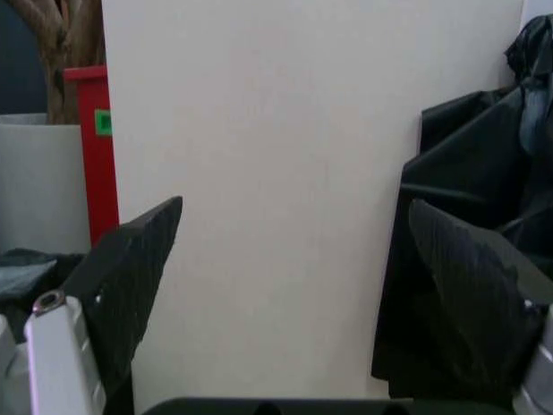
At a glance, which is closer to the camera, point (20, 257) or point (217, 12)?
point (217, 12)

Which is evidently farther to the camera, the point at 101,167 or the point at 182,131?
the point at 101,167

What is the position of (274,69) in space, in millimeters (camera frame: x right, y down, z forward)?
(-3, -147, 410)

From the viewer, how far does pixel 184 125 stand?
43.6 cm

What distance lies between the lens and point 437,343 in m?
0.414

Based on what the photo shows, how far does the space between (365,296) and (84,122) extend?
60.2cm

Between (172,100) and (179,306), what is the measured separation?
25.4cm

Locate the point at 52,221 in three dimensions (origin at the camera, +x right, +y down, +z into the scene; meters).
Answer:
(-0.526, 0.024, 0.666)

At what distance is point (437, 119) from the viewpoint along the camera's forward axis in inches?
15.34

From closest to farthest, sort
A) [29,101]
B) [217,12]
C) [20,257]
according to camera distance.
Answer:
[217,12]
[20,257]
[29,101]

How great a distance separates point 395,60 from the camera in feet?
1.293

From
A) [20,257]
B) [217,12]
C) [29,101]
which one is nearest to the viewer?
[217,12]

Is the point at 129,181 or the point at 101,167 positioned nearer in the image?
the point at 129,181

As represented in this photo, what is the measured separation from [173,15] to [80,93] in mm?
308

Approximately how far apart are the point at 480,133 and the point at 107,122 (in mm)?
637

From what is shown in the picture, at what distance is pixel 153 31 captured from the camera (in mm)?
415

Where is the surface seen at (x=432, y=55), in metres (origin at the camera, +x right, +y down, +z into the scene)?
(0.209, -0.152, 0.389)

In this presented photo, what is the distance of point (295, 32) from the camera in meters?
0.399

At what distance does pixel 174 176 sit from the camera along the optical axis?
0.452 meters

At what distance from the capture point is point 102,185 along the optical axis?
1.969 feet

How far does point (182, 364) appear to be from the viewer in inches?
20.08

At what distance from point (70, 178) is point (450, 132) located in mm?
759

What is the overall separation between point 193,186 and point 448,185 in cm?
36.1
